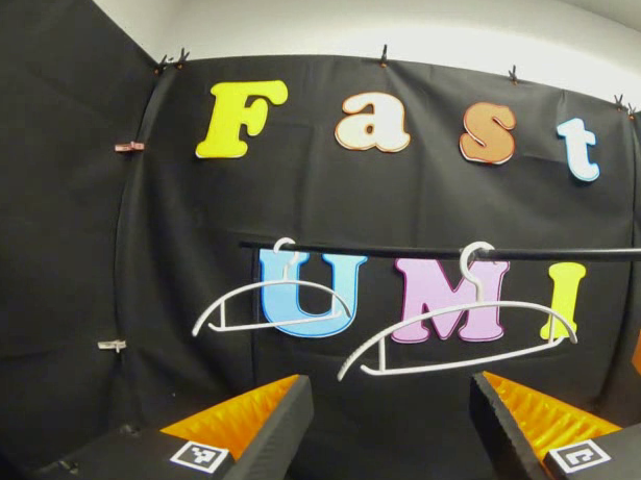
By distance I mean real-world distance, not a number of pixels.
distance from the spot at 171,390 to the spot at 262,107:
1140 mm
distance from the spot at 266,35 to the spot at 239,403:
1766 mm
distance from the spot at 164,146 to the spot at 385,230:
816 mm
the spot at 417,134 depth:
962 mm
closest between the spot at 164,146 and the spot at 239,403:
the spot at 239,403
